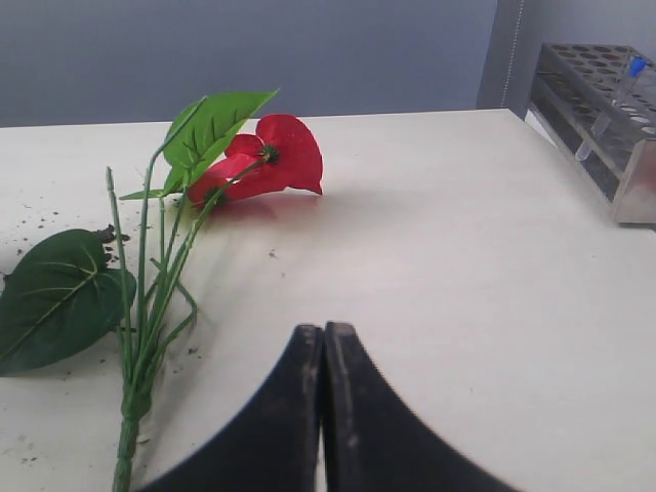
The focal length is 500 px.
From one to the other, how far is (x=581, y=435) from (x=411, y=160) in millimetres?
356

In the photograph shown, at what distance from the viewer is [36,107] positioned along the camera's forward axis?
945mm

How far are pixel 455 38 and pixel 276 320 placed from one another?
2.845 ft

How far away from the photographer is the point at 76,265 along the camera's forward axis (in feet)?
1.117

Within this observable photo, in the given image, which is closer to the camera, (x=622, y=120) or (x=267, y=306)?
(x=267, y=306)

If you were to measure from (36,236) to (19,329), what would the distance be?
0.159m

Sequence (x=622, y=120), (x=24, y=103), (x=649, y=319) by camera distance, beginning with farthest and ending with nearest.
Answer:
1. (x=24, y=103)
2. (x=622, y=120)
3. (x=649, y=319)

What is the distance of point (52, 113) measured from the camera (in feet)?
3.144

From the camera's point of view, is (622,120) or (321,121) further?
(321,121)

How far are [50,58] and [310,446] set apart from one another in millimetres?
1023

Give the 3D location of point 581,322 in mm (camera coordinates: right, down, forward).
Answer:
(190, 72, 381)

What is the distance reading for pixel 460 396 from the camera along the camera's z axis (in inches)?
12.81

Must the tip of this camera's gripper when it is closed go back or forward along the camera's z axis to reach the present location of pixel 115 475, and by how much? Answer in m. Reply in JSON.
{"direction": "forward", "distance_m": 0.154}

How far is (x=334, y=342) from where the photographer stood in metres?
0.104

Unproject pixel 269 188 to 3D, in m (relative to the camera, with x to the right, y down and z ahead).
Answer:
(-0.054, -0.036, 0.478)

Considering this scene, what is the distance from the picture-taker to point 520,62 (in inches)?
41.63

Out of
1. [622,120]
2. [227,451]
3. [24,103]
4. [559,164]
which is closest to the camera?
[227,451]

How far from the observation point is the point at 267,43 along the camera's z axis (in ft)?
3.190

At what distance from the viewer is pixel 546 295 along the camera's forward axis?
1.327 feet

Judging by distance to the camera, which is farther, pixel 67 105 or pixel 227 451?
pixel 67 105

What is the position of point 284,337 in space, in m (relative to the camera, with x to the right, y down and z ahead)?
(-0.030, 0.081, 0.363)

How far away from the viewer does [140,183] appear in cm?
53.8

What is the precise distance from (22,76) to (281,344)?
83.2cm

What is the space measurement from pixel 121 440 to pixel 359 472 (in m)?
0.273

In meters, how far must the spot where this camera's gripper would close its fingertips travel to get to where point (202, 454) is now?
0.056

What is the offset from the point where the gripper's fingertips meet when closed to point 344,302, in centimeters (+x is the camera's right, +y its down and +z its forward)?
(1.5, 2.8, 27.4)

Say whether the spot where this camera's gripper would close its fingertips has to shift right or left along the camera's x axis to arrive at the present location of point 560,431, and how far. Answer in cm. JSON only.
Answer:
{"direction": "right", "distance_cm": 14.1}
